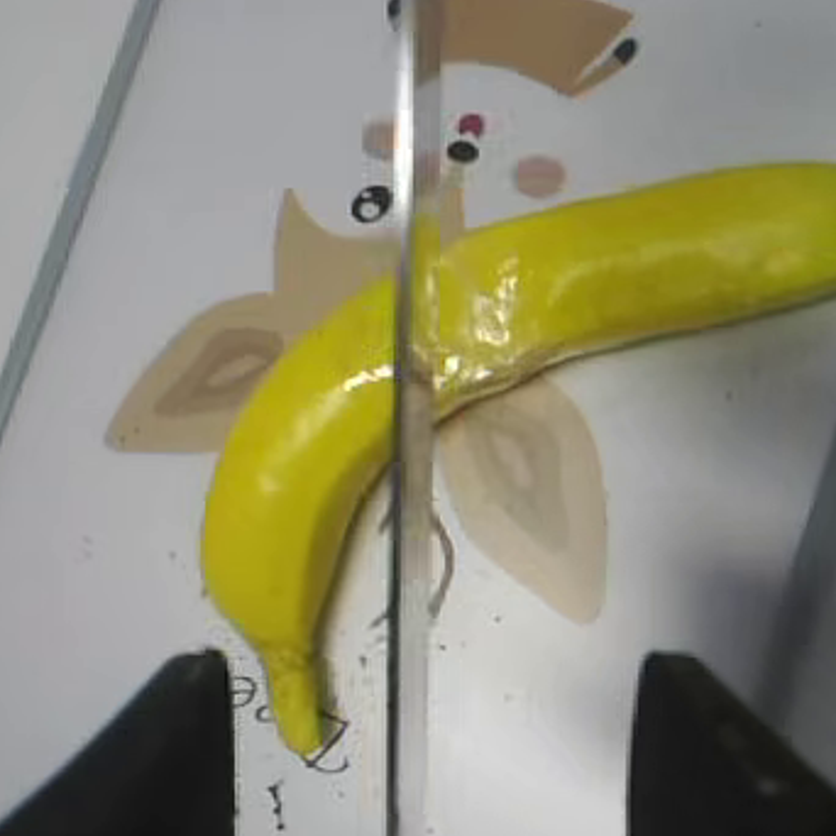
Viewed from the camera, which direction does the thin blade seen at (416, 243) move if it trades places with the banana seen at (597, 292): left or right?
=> right
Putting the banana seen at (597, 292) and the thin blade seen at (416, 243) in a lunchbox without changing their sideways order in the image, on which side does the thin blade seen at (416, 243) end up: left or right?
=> left
